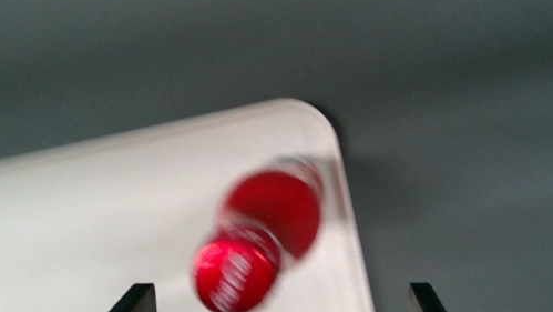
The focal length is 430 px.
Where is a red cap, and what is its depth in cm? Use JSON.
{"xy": [236, 267], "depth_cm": 16.9}
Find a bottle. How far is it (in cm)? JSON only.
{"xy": [268, 219], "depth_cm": 19.9}
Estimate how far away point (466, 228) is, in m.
0.30
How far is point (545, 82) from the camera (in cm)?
29.9
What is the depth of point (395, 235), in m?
0.31
